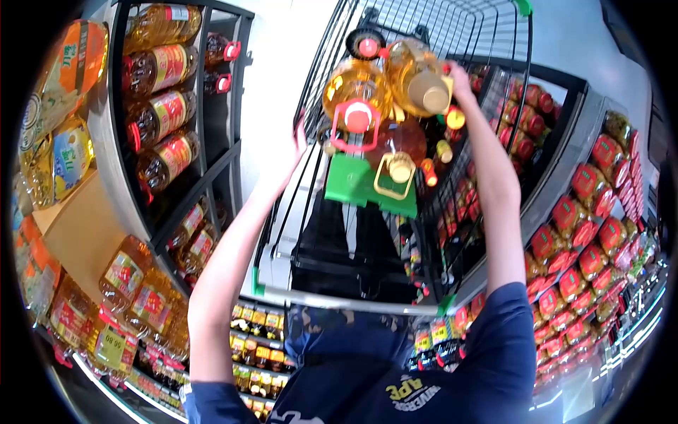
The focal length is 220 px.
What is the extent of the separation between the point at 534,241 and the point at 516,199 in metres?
0.220

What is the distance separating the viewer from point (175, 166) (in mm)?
570

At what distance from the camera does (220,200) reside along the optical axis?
119.9cm

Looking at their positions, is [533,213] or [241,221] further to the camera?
[533,213]

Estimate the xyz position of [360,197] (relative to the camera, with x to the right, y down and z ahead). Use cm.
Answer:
(4.3, -3.8, 56.5)

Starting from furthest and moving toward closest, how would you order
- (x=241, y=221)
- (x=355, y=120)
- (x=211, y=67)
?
(x=211, y=67) > (x=355, y=120) > (x=241, y=221)

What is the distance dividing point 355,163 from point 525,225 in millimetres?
480

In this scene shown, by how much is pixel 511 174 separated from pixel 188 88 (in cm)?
96.5

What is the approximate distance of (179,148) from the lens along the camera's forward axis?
0.568 metres

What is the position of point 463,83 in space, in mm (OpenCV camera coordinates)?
(275, -296, 382)

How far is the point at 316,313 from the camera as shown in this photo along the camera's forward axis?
0.474 meters

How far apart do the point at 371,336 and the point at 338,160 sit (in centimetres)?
46.4

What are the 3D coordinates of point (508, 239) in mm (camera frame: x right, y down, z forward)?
(212, 36, 220)

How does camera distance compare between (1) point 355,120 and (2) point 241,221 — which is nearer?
(2) point 241,221

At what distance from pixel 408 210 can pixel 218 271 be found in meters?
0.489

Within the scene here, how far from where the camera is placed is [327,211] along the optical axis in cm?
74.1

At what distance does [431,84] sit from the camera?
33.6 cm

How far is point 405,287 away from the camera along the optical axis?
681 mm

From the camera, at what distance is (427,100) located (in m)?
0.326

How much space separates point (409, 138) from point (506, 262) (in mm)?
369

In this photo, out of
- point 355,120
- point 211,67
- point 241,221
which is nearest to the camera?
point 241,221

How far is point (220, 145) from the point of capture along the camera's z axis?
0.969 meters
